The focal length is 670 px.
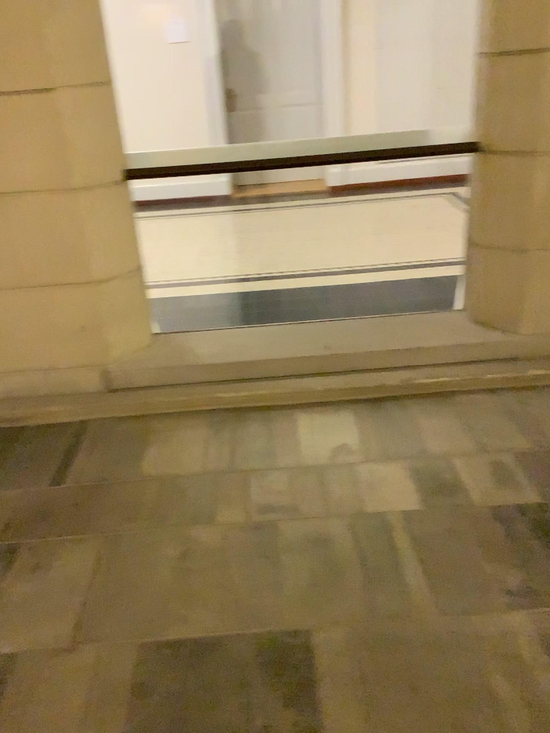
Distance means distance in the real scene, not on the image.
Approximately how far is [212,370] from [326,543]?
1.22m

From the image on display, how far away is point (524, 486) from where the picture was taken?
2.26 metres

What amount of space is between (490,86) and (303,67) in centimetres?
79

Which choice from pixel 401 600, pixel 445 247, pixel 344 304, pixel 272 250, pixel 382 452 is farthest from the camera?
pixel 272 250

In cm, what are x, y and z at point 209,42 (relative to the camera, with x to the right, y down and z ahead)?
(-28, -138, 285)

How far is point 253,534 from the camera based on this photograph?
6.99 feet

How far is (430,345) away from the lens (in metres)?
3.09

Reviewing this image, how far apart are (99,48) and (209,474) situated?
1725mm

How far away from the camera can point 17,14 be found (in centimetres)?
252

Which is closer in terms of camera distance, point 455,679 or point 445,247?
point 455,679

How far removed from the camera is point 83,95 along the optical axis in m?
2.68

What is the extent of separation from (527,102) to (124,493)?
2.21 meters

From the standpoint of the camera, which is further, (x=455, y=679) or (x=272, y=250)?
(x=272, y=250)

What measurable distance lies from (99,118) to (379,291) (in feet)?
6.77

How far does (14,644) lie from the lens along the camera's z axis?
1.78 m

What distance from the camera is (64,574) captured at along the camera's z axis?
2.01 meters

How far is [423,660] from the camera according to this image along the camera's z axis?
164 cm

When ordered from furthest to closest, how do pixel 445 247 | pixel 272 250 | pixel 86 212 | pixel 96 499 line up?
pixel 272 250, pixel 445 247, pixel 86 212, pixel 96 499

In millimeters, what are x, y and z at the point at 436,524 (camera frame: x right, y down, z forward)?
(506, 497, 2107)

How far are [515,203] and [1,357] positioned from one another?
2407 mm

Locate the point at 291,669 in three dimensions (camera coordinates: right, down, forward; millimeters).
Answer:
(40, 745, 1646)

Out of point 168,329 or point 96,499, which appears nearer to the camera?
point 96,499

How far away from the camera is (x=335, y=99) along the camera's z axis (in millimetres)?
2947
